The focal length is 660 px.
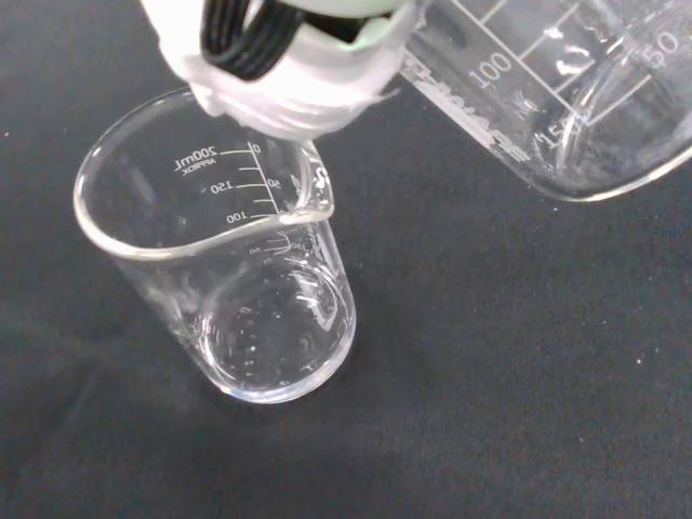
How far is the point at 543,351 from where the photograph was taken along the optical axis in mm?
240

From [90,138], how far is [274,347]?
0.192 m

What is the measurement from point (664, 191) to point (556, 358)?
0.299 ft

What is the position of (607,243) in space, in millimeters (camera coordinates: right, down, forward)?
(102, -7, 263)

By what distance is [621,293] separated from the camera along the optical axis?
0.817 ft

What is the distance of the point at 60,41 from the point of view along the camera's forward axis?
420 millimetres

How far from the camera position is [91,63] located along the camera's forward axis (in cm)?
39.9

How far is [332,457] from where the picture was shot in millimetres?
229

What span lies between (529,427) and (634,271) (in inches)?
3.01

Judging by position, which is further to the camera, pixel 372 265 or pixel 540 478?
pixel 372 265

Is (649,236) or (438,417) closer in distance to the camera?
(438,417)

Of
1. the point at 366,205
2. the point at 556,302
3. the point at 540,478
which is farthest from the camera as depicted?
the point at 366,205

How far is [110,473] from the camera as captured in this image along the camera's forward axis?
0.240 meters

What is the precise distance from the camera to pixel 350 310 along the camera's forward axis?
9.97 inches

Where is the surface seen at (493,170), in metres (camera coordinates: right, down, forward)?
(0.065, -0.040, 0.296)

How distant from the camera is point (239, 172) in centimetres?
23.5

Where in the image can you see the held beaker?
[562,97]

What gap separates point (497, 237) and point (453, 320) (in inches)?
1.72
